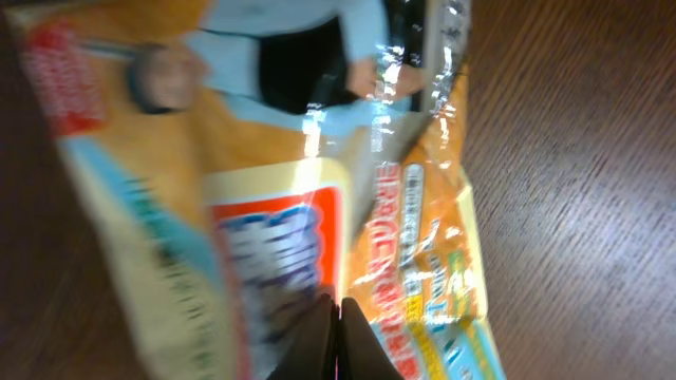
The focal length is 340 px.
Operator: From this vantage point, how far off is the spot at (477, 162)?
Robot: Maybe 122 millimeters.
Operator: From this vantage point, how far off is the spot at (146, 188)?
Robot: Maybe 93 millimeters.
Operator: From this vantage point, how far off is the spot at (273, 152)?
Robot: Maybe 93 millimeters.
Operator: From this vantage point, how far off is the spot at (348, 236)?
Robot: Maybe 103 millimeters.
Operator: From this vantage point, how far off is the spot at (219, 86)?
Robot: Maybe 89 millimeters.
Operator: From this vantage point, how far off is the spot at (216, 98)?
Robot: Maybe 90 millimeters.
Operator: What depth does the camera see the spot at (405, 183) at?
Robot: 109 millimeters.
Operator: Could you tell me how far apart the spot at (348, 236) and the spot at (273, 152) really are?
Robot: That's roughly 34 millimeters.
